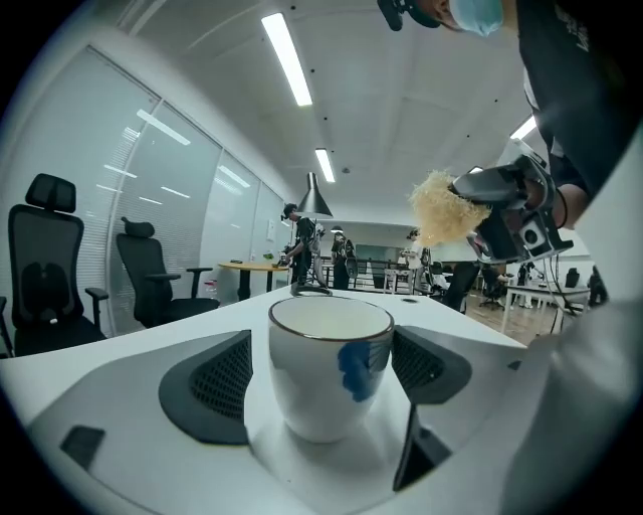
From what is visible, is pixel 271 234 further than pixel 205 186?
Yes

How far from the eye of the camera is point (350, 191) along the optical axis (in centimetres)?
471.3

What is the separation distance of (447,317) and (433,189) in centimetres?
38.3

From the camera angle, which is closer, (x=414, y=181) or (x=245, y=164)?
(x=245, y=164)

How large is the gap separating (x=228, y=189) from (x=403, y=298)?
2.57 m

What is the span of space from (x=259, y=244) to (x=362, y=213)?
3.25 meters

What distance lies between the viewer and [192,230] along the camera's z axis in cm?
149.5

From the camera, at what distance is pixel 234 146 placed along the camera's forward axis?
1907mm

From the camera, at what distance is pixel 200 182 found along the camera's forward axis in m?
1.49

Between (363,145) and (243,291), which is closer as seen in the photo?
(243,291)

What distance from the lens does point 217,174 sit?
5.685ft

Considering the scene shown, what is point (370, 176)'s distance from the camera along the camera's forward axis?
4.34 m

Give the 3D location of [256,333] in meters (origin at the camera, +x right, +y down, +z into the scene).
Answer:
(-0.111, 0.129, 0.225)

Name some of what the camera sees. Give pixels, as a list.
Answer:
- cup [327, 372]

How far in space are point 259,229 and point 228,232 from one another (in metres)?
0.85

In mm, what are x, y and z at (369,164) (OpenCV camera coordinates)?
(1296, -2589, 3807)

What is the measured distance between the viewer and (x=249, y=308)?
33.1 centimetres

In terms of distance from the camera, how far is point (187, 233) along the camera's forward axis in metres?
1.43
